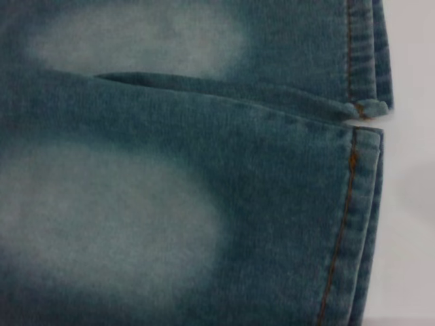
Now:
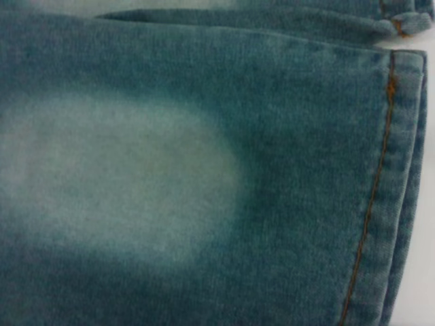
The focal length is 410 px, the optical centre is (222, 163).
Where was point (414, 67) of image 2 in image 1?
[372, 144]
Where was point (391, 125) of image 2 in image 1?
[352, 190]
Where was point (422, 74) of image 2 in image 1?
[379, 150]
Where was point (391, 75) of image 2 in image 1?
[353, 149]
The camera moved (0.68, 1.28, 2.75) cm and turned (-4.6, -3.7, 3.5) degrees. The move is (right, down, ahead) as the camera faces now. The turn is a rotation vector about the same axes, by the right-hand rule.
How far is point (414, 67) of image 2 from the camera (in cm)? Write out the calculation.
Same point in image 1: (372, 144)
Lens distortion: small
Corrected for the turn = (372, 144) rotated by (4.6, 3.7, -3.5) degrees = (402, 100)
Shift in y = 100 - 67 = 33 px
Pixels from centre = 100 - 163 = -63 px
Depth = (focal length × move down - pixels from centre × move ahead) / shift = (410 × 1.28 - (-63) × 2.75) / 33 = (524.8 - (-173.25)) / 33 = 698.05 / 33 = 21.2 cm
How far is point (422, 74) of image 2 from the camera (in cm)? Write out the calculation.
Same point in image 1: (379, 150)
Lens distortion: small
Corrected for the turn = (379, 150) rotated by (4.6, 3.7, -3.5) degrees = (409, 105)
Shift in y = 105 - 74 = 31 px
Pixels from centre = 105 - 163 = -58 px
Depth = (focal length × move down - pixels from centre × move ahead) / shift = (410 × 1.28 - (-58) × 2.75) / 31 = (524.8 - (-159.5)) / 31 = 684.3 / 31 = 22.1 cm
